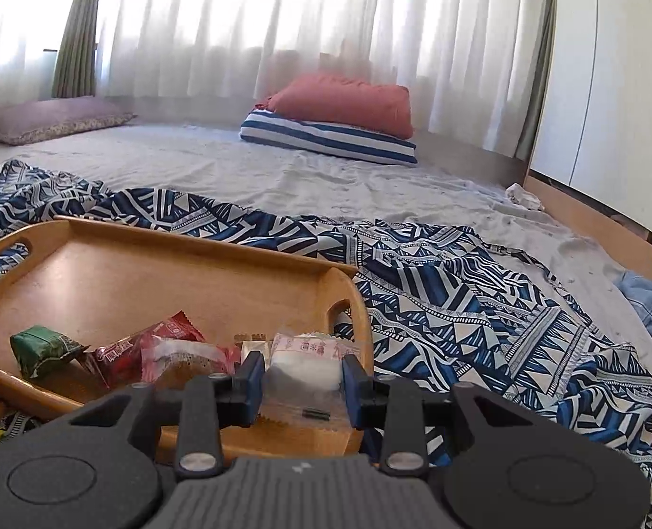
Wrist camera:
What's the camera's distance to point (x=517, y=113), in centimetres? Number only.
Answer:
141.1
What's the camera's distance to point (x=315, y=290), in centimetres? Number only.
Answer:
35.0
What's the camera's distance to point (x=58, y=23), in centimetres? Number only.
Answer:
104.2
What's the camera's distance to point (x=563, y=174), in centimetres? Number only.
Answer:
105.7
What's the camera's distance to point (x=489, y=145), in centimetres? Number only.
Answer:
148.8
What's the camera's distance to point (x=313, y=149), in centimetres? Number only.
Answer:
117.1
